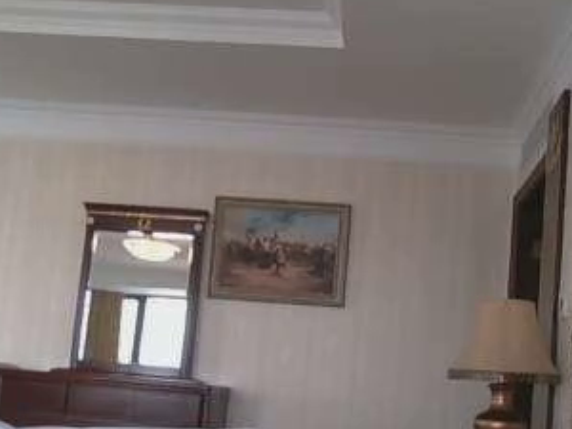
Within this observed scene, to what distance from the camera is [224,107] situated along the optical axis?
169.55 inches

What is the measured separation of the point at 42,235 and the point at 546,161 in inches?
109.51

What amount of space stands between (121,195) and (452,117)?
191.4 cm

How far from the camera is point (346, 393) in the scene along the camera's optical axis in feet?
13.091

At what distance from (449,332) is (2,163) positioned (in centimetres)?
274.1

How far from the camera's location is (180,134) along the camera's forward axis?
443.8 centimetres

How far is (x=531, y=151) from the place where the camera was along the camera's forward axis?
389.0 centimetres

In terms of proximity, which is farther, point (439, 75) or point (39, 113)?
point (39, 113)

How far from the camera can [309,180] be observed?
14.087 ft

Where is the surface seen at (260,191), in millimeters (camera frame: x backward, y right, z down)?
(-4310, -139, -119)

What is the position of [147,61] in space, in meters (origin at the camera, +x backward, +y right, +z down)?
(-3.818, -0.666, -0.730)

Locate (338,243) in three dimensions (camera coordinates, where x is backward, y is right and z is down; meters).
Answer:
(-4.187, 0.297, 0.166)

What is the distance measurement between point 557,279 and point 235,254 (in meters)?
1.884

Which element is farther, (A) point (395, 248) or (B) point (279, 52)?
(A) point (395, 248)

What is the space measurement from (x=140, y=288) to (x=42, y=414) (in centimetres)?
87.6

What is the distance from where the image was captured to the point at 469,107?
3.967 metres

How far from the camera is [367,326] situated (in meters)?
4.066

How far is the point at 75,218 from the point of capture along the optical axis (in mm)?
4387

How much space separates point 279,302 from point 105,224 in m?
1.081

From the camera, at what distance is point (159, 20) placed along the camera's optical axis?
3.542 meters
